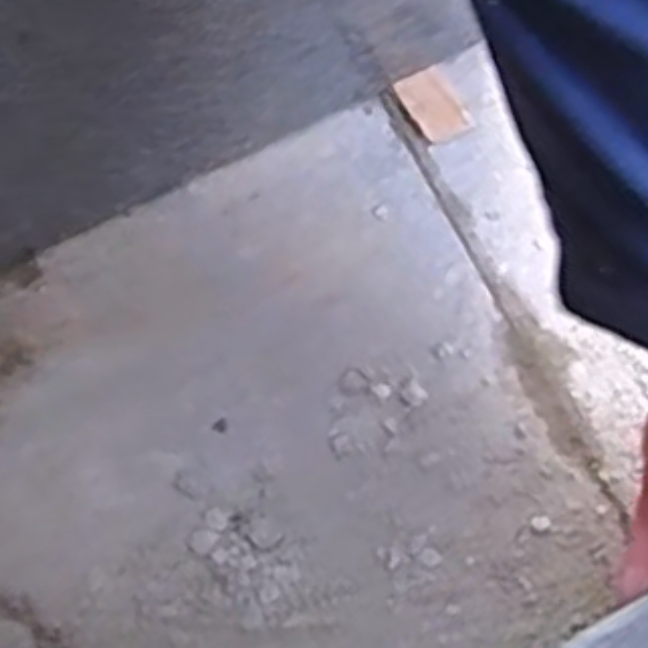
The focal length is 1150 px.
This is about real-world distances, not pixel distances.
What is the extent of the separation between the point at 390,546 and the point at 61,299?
217 mm

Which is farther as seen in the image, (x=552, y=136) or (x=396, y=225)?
(x=396, y=225)

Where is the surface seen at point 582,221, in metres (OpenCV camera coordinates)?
(0.081, -0.032, 0.359)

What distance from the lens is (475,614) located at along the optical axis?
0.584 metres

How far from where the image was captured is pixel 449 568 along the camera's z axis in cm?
58.9

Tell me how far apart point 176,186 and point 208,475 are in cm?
15.7

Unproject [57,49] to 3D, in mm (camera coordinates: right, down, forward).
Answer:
(-103, -106, 436)

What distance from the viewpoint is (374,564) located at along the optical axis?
1.928ft

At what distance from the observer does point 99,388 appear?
60.7cm

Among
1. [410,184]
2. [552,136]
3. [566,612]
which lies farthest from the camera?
[410,184]

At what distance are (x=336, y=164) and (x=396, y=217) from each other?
0.046 meters

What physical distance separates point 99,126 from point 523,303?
9.97 inches

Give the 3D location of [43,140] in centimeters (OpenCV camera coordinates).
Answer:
(-12.3, -8.1, 50.0)

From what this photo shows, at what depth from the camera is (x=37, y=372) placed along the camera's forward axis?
60.8 centimetres

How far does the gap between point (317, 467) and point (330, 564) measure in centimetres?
4.9

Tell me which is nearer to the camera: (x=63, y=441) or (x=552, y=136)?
(x=552, y=136)

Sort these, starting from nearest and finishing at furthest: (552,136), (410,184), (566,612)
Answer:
(552,136), (566,612), (410,184)

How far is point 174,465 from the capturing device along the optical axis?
0.597m

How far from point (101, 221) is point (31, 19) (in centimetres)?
21.7

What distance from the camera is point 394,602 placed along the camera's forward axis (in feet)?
1.916

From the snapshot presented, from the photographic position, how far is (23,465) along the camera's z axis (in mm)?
597

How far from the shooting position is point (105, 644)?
0.571 meters
